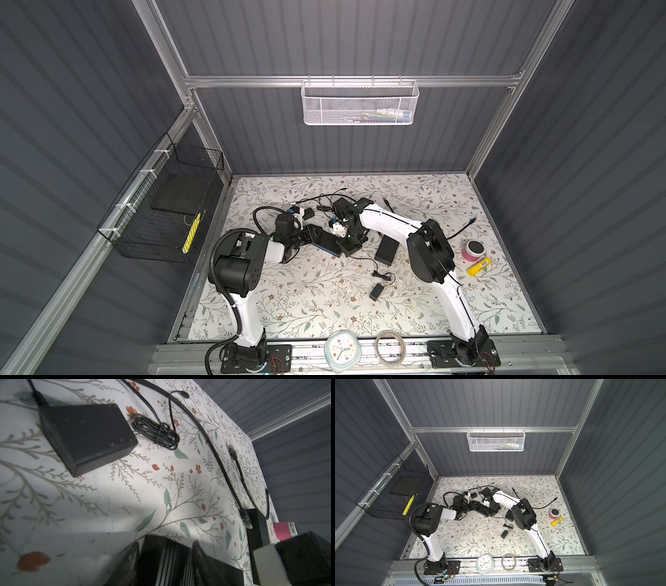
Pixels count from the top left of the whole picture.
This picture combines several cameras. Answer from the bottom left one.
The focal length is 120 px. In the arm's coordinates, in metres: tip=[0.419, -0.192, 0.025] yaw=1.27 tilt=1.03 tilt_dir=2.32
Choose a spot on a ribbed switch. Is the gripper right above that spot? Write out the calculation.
Ribbed switch: at (165, 559)
Going straight down, the gripper lands at: (164, 549)
Offset right in the picture ≈ -0.005 m
Offset up in the picture ≈ -0.005 m
Picture right, in the arm's axes = (cos(yaw), sin(yaw)) = (cos(1.27), sin(1.27)) = (0.296, 0.955)
Picture up, in the arm's axes = (-sin(yaw), cos(yaw)) = (-0.955, 0.296)
Move = offset right × picture right + offset up × picture up = -0.005 × (0.296, 0.955) + (-0.005) × (-0.955, 0.296) = (0.003, -0.006) m
New position = tip + move = (0.419, -0.192) + (0.003, -0.006) = (0.422, -0.198) m
Length of the move = √(0.003² + (-0.006)²) = 0.007 m
Lined up (within 0.02 m)? 0.007 < 0.02, so yes
